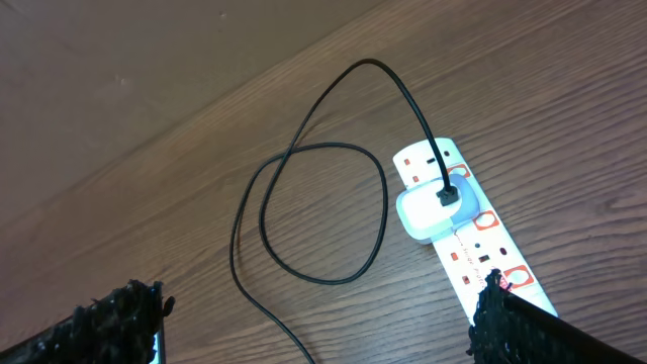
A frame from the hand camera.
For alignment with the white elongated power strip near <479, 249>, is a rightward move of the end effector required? Yes.
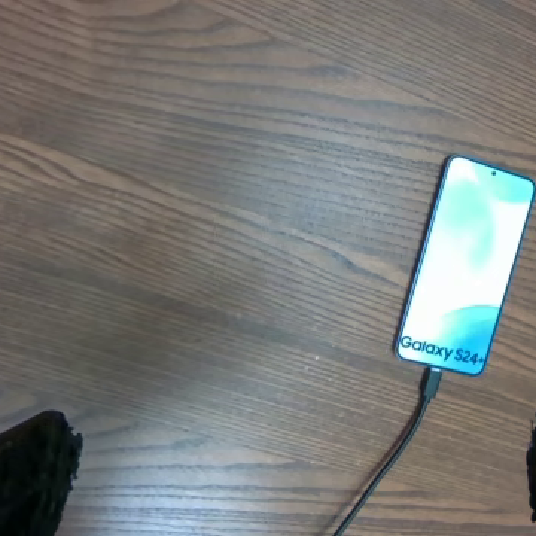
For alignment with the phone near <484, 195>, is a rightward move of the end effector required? Yes.
